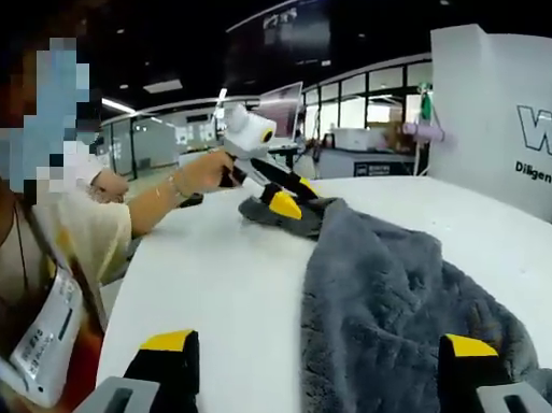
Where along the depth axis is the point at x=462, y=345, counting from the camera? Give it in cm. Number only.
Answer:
6.2
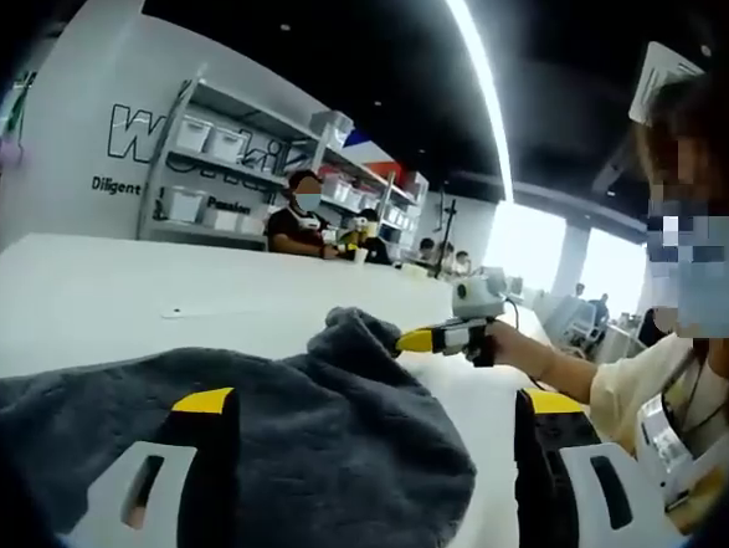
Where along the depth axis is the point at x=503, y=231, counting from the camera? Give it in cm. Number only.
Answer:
555.2
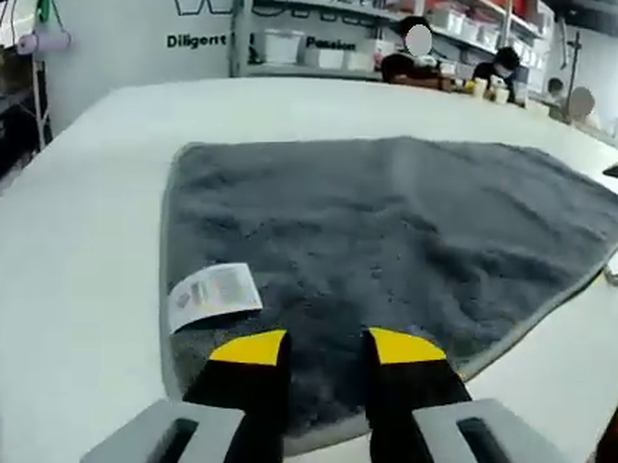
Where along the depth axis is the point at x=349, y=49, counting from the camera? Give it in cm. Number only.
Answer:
266.3
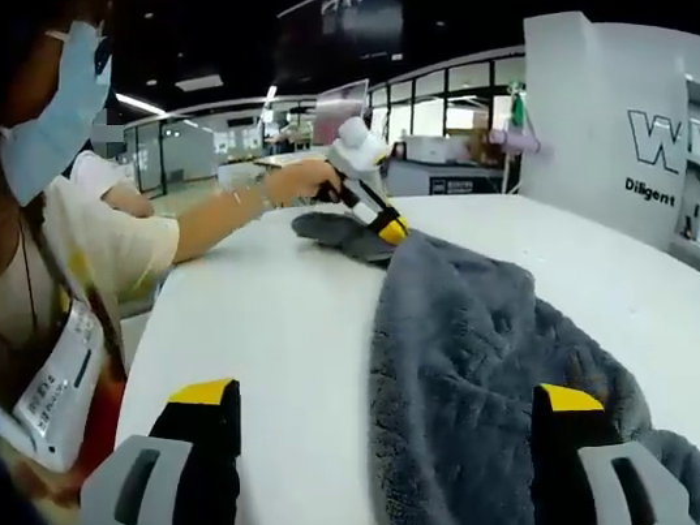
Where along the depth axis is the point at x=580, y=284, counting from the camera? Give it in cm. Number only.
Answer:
31.7
